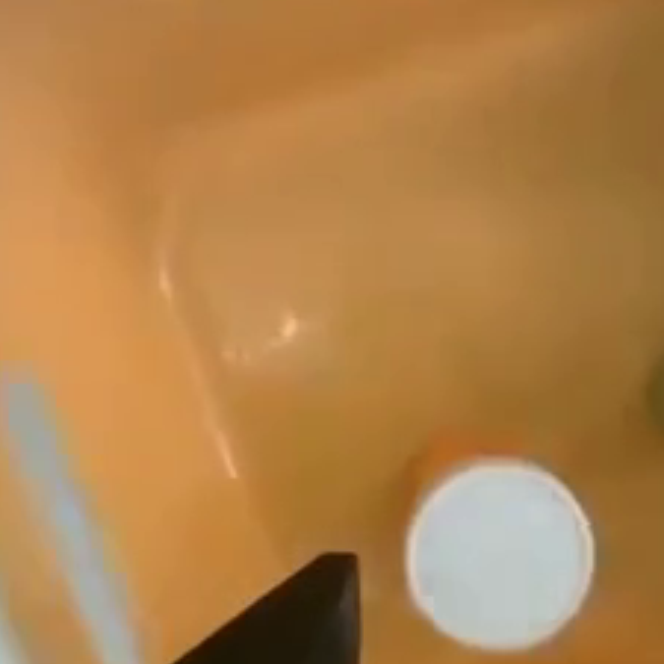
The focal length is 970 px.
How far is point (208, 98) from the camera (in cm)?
16.1
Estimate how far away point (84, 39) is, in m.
0.126
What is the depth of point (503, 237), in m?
0.185
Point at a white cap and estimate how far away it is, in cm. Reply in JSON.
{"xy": [497, 550], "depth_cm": 12.8}
